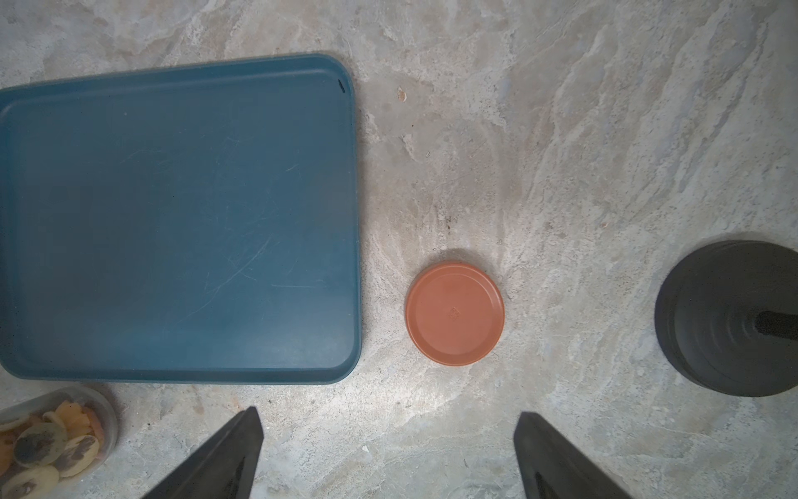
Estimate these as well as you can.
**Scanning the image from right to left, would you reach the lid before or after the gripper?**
before

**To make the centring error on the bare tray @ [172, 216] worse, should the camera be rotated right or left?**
right

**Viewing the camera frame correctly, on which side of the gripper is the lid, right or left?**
right

